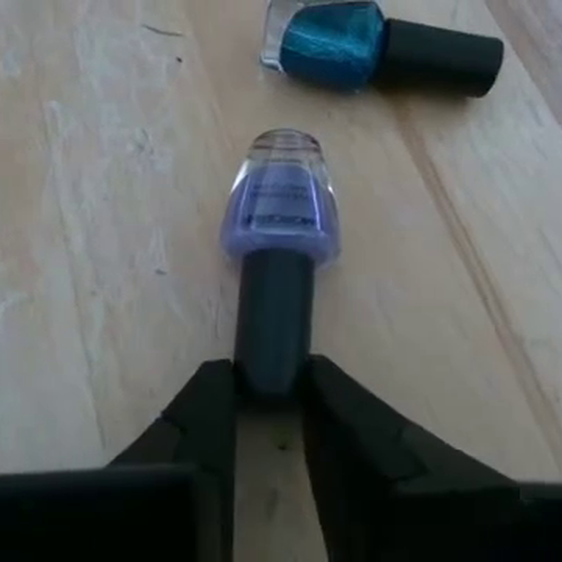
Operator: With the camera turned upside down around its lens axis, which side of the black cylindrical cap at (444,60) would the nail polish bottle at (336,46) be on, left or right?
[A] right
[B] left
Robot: [A]
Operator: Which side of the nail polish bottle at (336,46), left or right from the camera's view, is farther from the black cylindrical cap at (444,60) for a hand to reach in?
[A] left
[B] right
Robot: [A]
